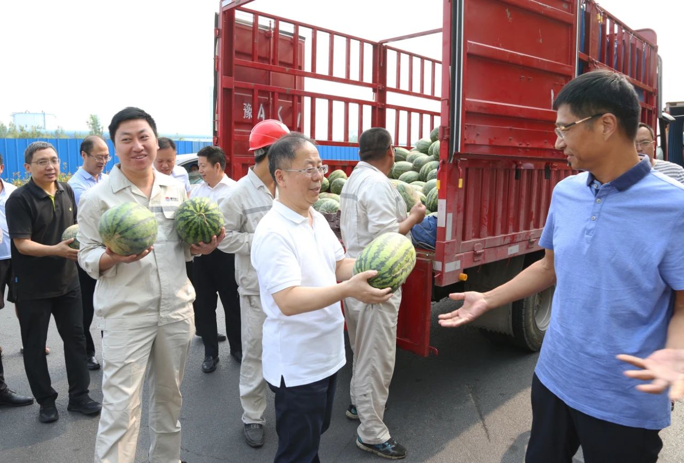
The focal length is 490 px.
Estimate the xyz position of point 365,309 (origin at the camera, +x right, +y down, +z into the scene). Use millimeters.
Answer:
(170, 561, 3510)

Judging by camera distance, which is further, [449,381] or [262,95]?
[262,95]

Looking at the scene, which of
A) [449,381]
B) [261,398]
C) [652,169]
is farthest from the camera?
[449,381]

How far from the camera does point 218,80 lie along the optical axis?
5.65 m

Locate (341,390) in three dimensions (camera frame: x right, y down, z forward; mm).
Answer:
(-2, 1487, 4578)

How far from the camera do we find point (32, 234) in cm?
396

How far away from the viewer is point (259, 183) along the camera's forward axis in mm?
3990

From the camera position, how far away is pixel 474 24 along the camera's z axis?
376cm

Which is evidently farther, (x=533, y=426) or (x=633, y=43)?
(x=633, y=43)

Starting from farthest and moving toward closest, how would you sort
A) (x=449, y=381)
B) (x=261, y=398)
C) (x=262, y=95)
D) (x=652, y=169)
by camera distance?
1. (x=262, y=95)
2. (x=449, y=381)
3. (x=261, y=398)
4. (x=652, y=169)

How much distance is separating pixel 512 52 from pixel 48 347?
5728mm

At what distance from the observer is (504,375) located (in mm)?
4883

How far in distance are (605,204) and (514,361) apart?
12.1 feet

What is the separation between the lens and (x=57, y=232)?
413 centimetres

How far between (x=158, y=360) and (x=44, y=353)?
172 cm

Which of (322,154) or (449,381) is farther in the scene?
(322,154)

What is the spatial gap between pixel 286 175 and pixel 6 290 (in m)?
8.24

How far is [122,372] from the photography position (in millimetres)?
2719

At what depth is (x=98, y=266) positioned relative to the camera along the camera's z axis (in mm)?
2686

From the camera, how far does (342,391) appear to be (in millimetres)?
4559

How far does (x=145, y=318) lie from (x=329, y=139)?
4.51 meters

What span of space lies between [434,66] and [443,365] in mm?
5237

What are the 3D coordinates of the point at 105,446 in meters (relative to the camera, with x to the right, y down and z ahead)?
(-1.29, 1.16, 2.66)
